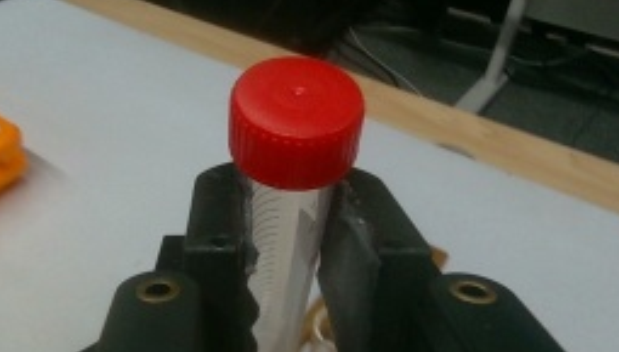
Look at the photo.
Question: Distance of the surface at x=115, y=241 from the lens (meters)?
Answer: 0.335 meters from the camera.

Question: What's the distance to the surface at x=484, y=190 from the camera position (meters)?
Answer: Around 0.413 meters.

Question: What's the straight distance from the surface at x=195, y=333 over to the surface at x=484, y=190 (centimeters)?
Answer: I'd say 37.9 centimeters.

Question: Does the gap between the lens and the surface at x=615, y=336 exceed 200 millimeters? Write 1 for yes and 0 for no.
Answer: 1

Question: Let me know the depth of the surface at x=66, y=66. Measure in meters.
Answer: Somewhere near 0.500 meters.

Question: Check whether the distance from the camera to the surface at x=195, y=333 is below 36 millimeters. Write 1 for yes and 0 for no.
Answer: 0

